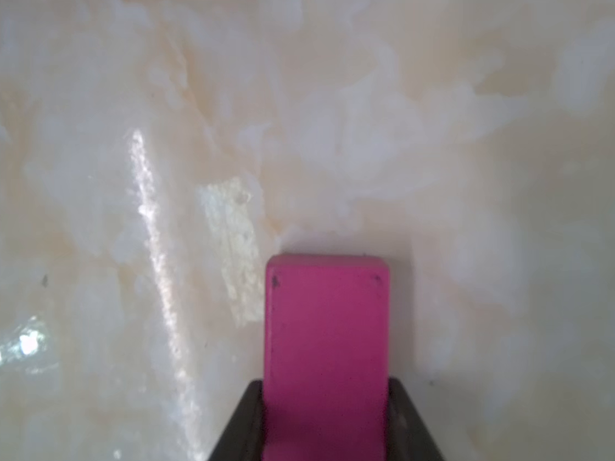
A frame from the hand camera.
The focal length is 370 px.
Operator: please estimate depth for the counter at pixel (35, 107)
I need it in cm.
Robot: 10.4 centimetres
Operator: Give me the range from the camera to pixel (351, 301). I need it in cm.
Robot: 8.4 centimetres
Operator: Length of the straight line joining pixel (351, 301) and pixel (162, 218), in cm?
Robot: 5.6 centimetres
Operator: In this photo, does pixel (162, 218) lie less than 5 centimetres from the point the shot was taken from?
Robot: nope
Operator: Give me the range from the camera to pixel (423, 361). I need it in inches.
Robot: 3.9 inches
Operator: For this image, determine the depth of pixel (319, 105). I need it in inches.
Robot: 3.8 inches
